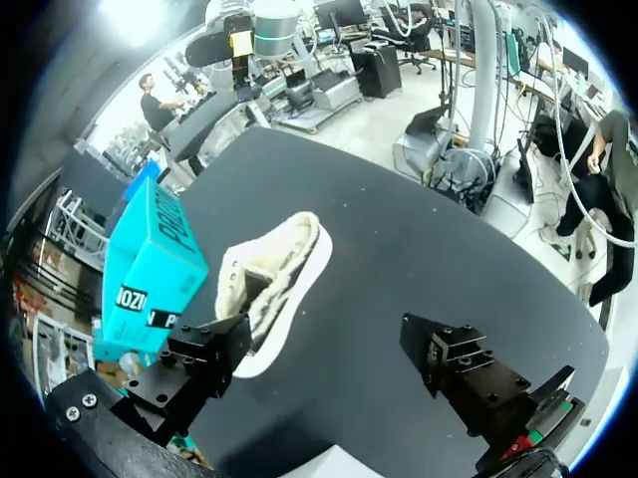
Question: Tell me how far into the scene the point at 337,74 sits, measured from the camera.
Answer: about 155.7 cm

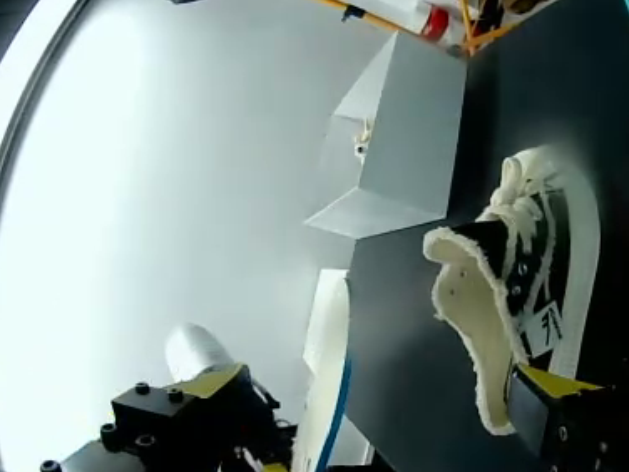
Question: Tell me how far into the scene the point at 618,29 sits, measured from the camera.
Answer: about 21.2 cm

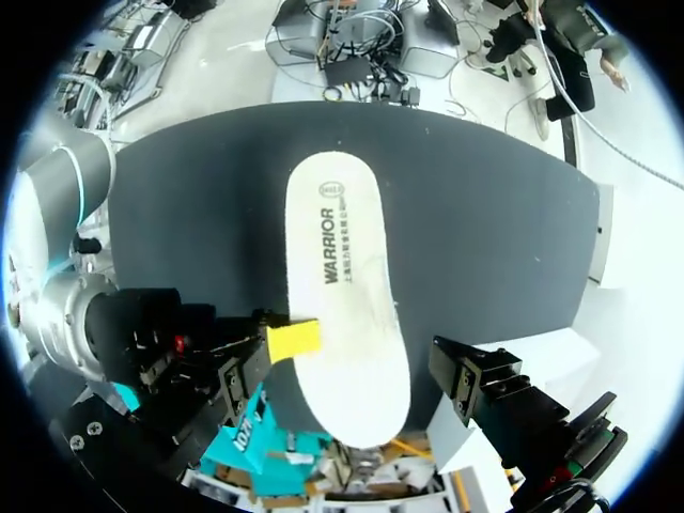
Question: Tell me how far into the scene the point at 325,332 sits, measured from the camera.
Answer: about 15.1 cm

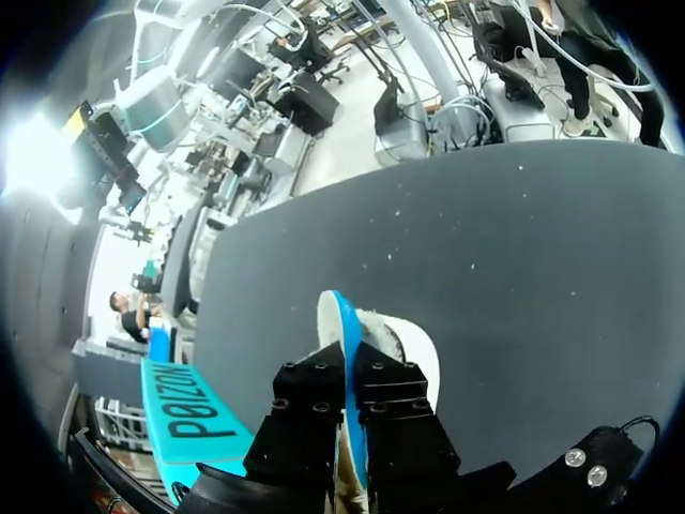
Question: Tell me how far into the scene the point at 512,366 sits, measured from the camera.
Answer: about 11.2 cm

